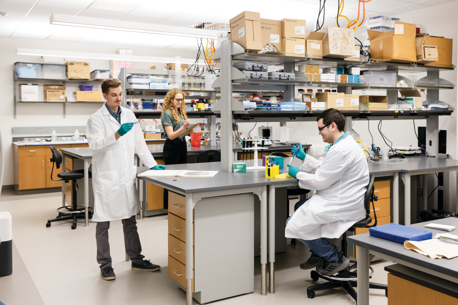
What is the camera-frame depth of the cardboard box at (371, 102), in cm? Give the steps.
Opposite edges: (359, 101), (387, 101)
True span parallel to the image plane ≈ 28.8 cm
Apparent span = 387 - 359 = 28 px
Focal length ≈ 380 px
Depth = focal length * true span / apparent span = 380 * 28.8 / 28 = 390.9 cm
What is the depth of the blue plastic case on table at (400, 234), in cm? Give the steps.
Opposite edges: (372, 227), (429, 239)
True span parallel to the image plane ≈ 24.6 cm
Apparent span = sqrt((429 - 372)^2 + (239 - 227)^2) = 58 px
Depth = focal length * true span / apparent span = 380 * 24.6 / 58 = 161.2 cm
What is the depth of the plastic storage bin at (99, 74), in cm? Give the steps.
Opposite edges: (90, 74), (109, 73)
True span parallel to the image plane ≈ 36.7 cm
Apparent span = sqrt((109 - 90)^2 + (74 - 73)^2) = 19 px
Depth = focal length * true span / apparent span = 380 * 36.7 / 19 = 734.0 cm
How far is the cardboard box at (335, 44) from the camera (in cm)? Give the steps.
Opposite edges: (322, 44), (354, 44)
True span parallel to the image plane ≈ 28.7 cm
Apparent span = 354 - 322 = 32 px
Depth = focal length * true span / apparent span = 380 * 28.7 / 32 = 340.8 cm
